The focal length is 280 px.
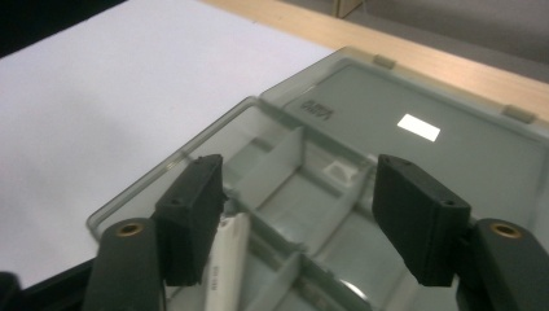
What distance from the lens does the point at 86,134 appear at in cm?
24.9

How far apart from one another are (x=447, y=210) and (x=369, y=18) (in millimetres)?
1860

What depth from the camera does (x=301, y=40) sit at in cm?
31.9

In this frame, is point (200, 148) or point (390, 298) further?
point (200, 148)

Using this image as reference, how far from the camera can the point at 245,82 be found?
0.921 ft

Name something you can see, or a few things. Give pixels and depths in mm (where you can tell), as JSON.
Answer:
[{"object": "white labelled stick", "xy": [223, 258], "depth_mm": 143}, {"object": "lid", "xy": [414, 156]}]

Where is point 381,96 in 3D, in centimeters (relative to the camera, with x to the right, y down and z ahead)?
(9.6, -5.3, 25.1)

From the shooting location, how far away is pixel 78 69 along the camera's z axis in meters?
0.310

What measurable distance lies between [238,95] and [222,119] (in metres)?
0.085

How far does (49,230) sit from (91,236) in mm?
32

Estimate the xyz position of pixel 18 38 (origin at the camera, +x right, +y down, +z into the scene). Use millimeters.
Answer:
(-366, -168, 401)

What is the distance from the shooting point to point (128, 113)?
263mm

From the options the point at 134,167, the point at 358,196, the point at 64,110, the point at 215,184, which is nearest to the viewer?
the point at 215,184

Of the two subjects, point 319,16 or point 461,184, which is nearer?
point 461,184

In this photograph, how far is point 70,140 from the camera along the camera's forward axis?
0.805ft

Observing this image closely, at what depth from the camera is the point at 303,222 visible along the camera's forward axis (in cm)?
18.8

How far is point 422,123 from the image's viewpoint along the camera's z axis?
0.232m
